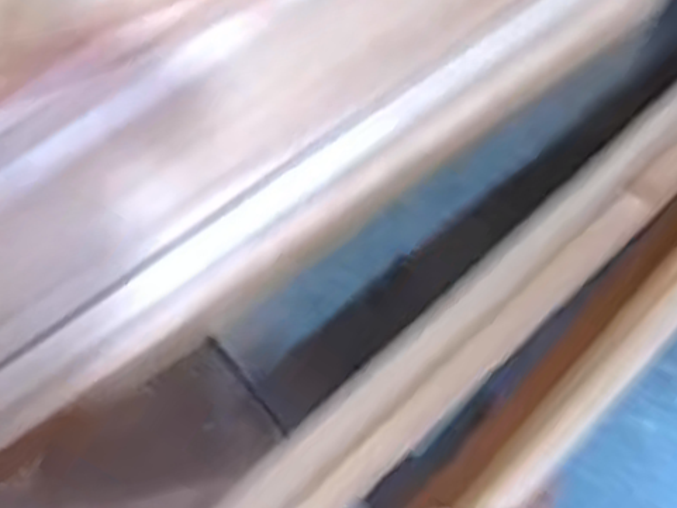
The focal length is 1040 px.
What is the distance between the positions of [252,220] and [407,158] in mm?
97

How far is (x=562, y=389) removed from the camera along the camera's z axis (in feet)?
1.802

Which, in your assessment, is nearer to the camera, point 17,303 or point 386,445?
point 386,445

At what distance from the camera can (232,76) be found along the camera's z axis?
61.6 centimetres

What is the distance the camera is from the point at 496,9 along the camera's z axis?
618mm

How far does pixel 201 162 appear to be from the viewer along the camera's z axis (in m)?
0.607

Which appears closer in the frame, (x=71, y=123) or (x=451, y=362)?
(x=451, y=362)

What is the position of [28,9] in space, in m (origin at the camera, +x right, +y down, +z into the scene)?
(-0.177, -0.140, 0.618)

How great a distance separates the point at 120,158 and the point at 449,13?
21.0cm

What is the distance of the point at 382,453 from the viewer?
0.536m

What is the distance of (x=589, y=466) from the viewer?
62.0 centimetres

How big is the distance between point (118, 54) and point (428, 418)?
0.276m

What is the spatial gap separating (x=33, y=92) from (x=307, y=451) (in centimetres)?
27.1

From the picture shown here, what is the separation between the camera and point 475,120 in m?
0.625

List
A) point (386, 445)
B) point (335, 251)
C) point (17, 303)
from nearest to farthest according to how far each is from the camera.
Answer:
point (386, 445) → point (17, 303) → point (335, 251)

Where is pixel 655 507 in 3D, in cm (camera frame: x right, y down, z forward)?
(19.5, 15.6, 61.7)

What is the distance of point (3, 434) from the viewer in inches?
22.26

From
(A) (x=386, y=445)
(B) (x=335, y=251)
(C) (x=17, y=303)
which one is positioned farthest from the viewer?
(B) (x=335, y=251)

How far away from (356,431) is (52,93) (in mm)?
270

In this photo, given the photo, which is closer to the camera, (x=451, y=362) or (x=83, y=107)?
(x=451, y=362)

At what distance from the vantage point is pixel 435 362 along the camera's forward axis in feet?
1.733

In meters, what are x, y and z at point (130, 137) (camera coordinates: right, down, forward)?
(-0.120, -0.067, 0.613)

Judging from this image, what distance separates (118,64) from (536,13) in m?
0.247
